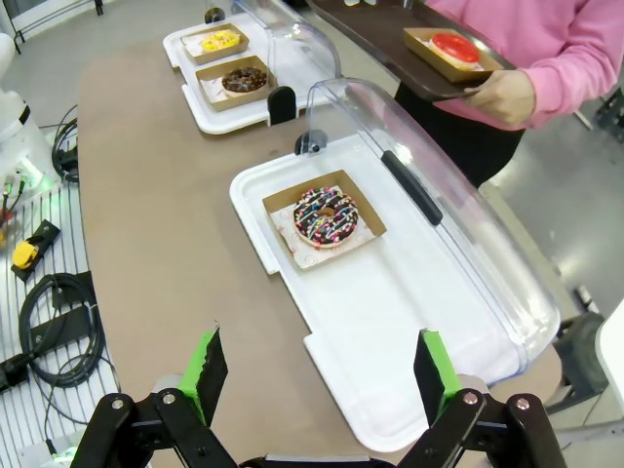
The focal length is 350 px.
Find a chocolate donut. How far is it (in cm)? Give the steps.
Pixel: (326, 214)
Endpoints: (297, 202), (352, 232)
Apparent span = √((352 - 297)² + (232 - 202)²) = 63 px
Real span ≈ 9.1 cm
Depth = focal length × real span / apparent span = 350 × 9.1 / 63 = 50.6 cm
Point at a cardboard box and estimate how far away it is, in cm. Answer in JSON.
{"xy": [191, 43], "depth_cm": 76.8}
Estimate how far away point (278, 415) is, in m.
0.404
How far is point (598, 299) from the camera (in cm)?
150.5
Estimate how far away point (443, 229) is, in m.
0.322
